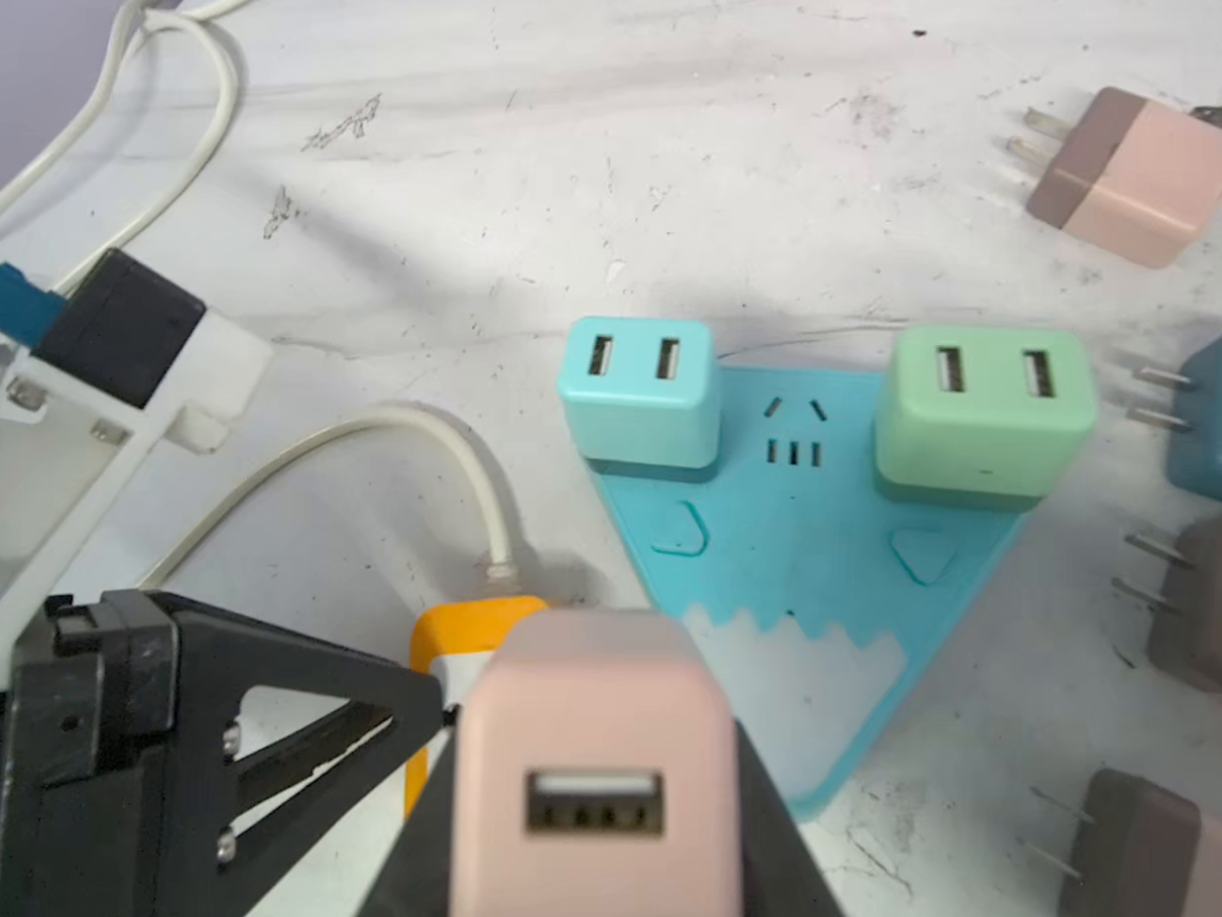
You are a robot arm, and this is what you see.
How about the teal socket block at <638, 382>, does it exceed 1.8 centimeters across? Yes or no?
Yes.
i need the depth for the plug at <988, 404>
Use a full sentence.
The camera is separated from the plug at <988, 404> by 15.2 centimeters.
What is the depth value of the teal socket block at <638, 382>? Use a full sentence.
From where the picture was taken, the teal socket block at <638, 382> is about 17.3 centimeters away.
